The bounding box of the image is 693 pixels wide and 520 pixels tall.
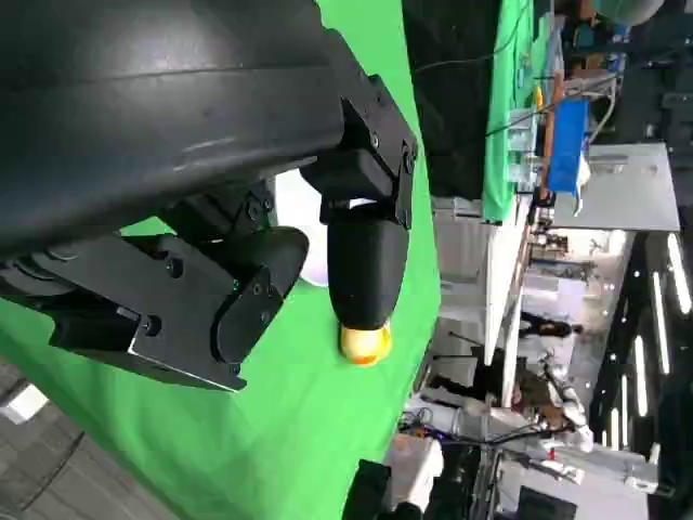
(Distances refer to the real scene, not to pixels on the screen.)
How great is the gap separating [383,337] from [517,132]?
69.0cm

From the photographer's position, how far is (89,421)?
0.245 m

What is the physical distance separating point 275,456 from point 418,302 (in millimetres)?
429

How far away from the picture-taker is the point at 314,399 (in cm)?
47.0

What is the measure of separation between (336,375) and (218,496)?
0.649 ft

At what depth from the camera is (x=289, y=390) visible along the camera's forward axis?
0.423 metres

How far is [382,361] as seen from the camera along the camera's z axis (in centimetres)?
64.6

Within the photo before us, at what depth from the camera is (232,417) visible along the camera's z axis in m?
0.350

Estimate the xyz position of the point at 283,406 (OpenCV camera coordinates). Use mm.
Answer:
(-67, 142, 416)

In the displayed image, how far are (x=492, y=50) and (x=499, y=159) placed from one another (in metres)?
0.240

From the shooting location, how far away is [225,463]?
347 mm

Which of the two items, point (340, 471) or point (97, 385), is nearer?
point (97, 385)

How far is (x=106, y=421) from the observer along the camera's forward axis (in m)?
0.249

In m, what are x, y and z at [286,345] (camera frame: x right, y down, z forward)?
(-0.063, 0.080, 0.411)

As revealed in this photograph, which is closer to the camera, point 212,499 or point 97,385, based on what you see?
point 97,385

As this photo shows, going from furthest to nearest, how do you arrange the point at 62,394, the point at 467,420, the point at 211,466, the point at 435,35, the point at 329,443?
the point at 467,420 → the point at 435,35 → the point at 329,443 → the point at 211,466 → the point at 62,394

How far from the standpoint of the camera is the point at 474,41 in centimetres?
91.4

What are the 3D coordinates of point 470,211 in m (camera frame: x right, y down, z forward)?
(0.319, -0.135, 1.154)

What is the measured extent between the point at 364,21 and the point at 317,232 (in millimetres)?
256

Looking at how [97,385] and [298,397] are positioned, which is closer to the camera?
[97,385]

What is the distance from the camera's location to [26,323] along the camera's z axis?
204 mm

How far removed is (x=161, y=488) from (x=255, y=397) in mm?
102

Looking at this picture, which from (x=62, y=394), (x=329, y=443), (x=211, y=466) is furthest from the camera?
(x=329, y=443)
